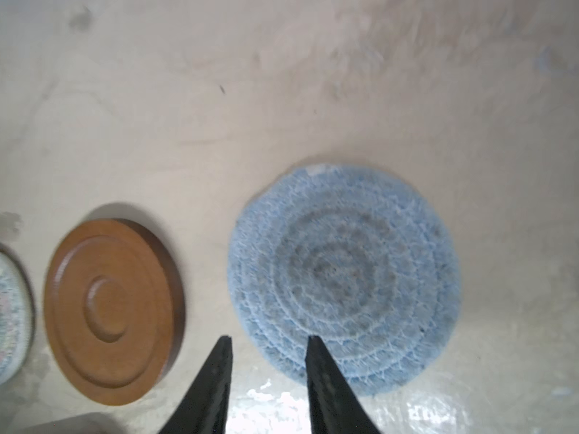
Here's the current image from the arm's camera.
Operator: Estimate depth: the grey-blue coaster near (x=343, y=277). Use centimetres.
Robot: about 12.0 centimetres
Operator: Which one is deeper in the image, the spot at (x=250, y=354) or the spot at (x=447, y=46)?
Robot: the spot at (x=250, y=354)
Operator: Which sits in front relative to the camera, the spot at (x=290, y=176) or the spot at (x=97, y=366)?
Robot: the spot at (x=290, y=176)
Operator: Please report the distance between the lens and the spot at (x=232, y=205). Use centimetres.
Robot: about 13.8 centimetres
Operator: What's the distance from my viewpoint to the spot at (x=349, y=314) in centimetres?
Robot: about 12.0 centimetres
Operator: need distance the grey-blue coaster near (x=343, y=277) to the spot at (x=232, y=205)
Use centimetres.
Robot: about 7.0 centimetres
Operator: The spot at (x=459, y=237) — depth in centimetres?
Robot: about 11.5 centimetres
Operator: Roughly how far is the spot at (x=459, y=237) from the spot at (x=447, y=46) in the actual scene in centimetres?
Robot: about 8.0 centimetres
